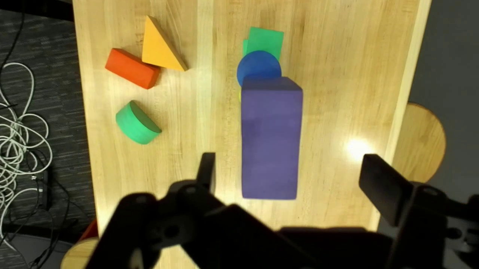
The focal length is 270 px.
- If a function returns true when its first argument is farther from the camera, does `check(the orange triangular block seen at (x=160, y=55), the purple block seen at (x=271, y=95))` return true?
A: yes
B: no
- A
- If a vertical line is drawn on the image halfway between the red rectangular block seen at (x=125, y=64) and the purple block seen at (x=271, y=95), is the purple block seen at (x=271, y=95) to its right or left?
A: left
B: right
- B
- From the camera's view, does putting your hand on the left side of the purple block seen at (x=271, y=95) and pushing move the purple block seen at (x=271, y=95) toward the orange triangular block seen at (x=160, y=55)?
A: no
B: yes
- A
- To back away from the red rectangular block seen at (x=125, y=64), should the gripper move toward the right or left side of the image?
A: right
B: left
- A
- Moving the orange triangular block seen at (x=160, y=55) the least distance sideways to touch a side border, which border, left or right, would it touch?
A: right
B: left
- B
